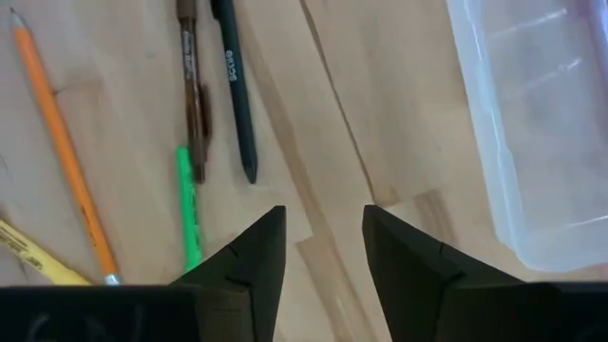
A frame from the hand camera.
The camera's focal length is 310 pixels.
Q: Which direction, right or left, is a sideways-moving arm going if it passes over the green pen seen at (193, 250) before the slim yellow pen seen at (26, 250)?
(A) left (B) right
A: A
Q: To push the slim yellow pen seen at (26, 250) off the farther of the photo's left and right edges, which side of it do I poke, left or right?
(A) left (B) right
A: A
